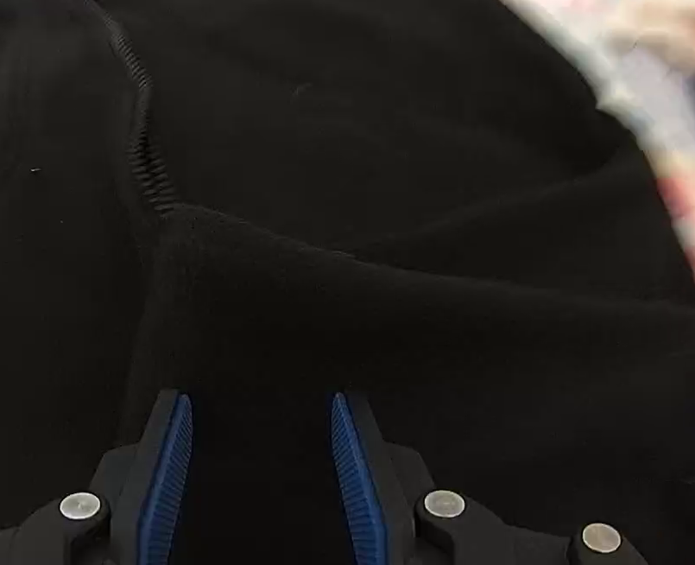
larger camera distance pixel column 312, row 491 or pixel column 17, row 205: pixel column 17, row 205
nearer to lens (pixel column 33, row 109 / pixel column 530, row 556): pixel column 530, row 556
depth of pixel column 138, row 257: 7.1 in
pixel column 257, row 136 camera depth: 8.2 in
